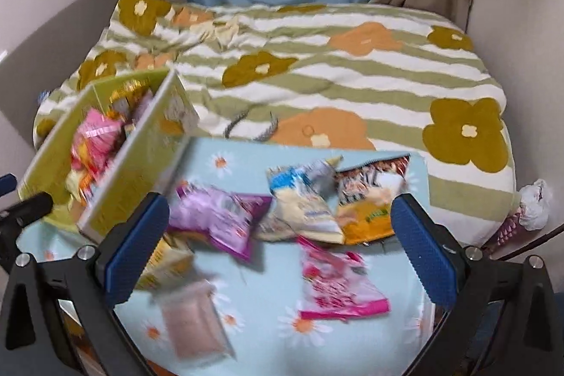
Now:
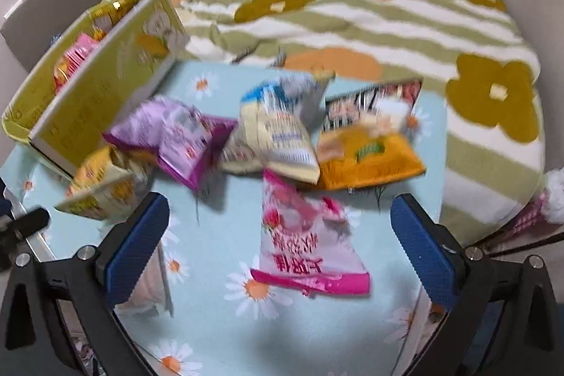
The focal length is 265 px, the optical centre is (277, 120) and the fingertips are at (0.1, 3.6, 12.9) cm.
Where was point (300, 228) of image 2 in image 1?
[335, 276]
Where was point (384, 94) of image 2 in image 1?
[382, 170]
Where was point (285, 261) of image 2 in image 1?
[325, 300]
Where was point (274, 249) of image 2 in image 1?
[316, 293]
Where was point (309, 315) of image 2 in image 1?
[347, 336]
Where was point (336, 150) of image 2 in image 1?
[352, 217]
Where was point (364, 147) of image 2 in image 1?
[372, 212]
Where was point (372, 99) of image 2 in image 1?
[374, 175]
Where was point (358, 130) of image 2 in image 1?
[368, 202]
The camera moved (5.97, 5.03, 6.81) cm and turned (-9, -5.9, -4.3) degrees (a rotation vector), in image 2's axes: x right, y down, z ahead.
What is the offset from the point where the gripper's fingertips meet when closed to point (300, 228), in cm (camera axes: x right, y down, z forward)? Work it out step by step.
Same point in image 1: (335, 276)
Lens distortion: too large to triangulate
Estimated depth ~ 18.9 cm
Right of the camera ~ 1.8 cm
Down from the camera ~ 8.3 cm
Offset = (right, down, depth) - fingertips = (1.8, 8.3, 18.9) - (0.1, 3.6, 12.9) = (1.7, 4.7, 6.0) cm
Is that point where the fingertips would close? no
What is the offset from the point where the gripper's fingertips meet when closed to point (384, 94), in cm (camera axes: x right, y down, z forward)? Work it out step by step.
Same point in image 1: (382, 170)
Lens distortion: too large to triangulate
Estimated depth ~ 23.1 cm
Right of the camera ~ 10.0 cm
Down from the camera ~ -2.4 cm
Offset = (right, down, depth) - fingertips = (10.0, -2.4, 23.1) - (0.1, 3.6, 12.9) = (9.9, -6.0, 10.2) cm
Is that point where the fingertips would close? no
